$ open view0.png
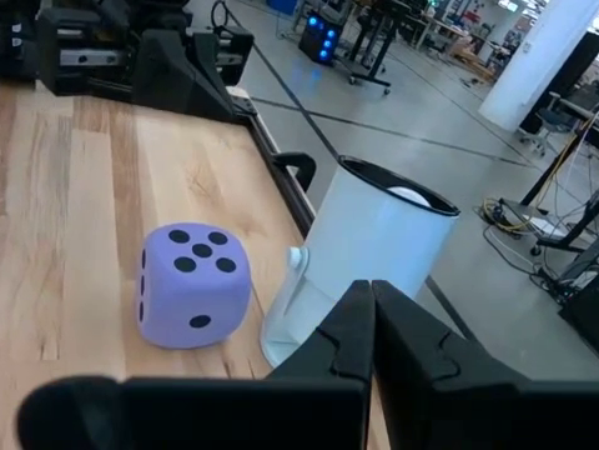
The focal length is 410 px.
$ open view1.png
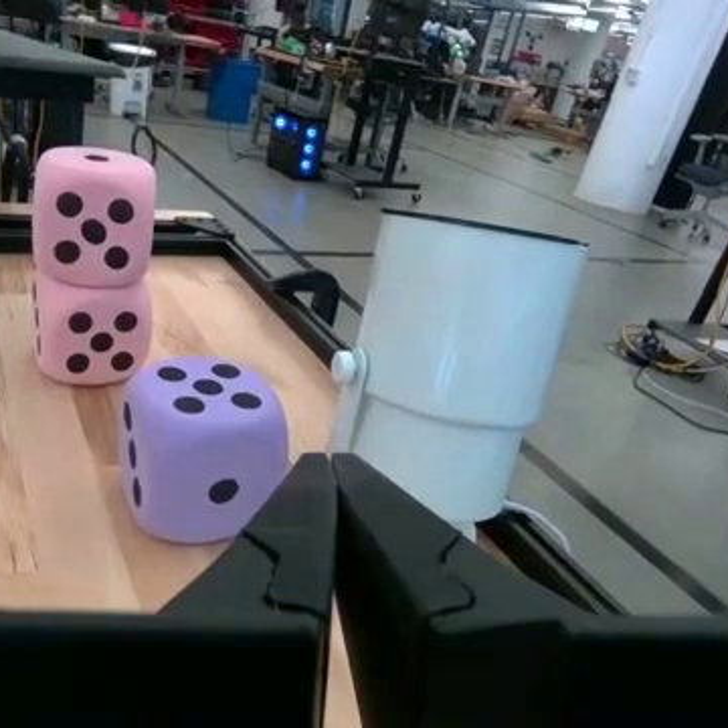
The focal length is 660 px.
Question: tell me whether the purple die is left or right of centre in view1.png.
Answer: left

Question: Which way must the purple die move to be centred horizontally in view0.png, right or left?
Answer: right

